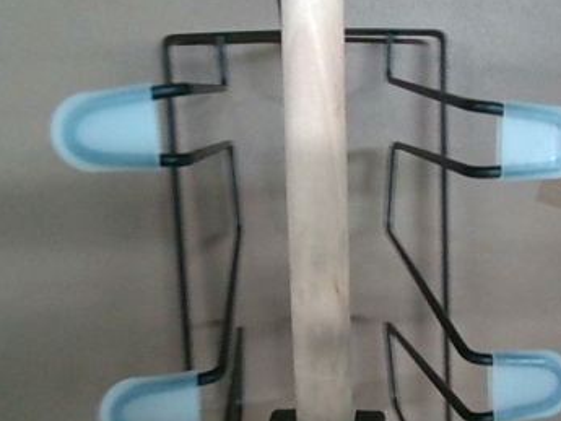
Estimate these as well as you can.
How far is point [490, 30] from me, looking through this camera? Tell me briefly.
Approximately 0.309 m.
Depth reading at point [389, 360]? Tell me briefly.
0.336 m, roughly.
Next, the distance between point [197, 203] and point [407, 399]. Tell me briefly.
Around 0.155 m, point to point.
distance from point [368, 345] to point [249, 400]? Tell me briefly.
About 0.069 m, straight-line.
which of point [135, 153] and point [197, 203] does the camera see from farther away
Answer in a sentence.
The farther one is point [197, 203].
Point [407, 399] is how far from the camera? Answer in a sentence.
I'd say 0.341 m.
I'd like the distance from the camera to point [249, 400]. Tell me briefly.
0.340 m.
